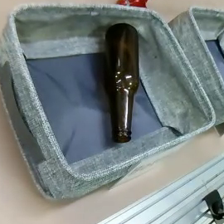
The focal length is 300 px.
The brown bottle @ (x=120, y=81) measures 2 inches across.
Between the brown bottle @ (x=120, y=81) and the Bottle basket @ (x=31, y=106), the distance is 6 inches.
